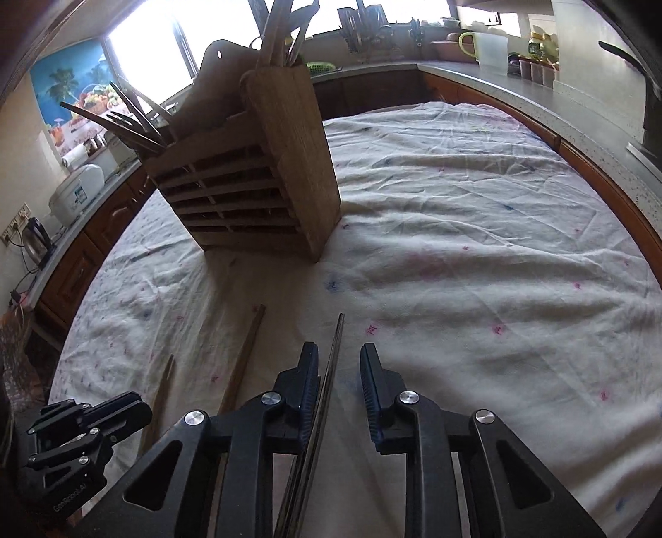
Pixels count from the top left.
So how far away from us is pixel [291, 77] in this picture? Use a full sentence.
The range from the camera to pixel [291, 77] is 0.107 metres.

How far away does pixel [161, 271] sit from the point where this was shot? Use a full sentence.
The range from the camera to pixel [161, 271] is 0.227 metres.

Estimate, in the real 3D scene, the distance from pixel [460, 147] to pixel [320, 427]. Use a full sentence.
The direct distance between pixel [460, 147] and pixel [320, 427] works out to 0.305 metres.

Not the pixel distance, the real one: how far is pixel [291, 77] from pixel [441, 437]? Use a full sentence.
The real-world distance between pixel [291, 77] and pixel [441, 437] is approximately 0.174 metres.

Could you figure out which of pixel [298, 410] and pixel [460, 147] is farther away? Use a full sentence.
Of the two, pixel [298, 410] and pixel [460, 147], the farther is pixel [460, 147].

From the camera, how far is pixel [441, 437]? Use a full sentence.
The depth of pixel [441, 437] is 0.054 metres.

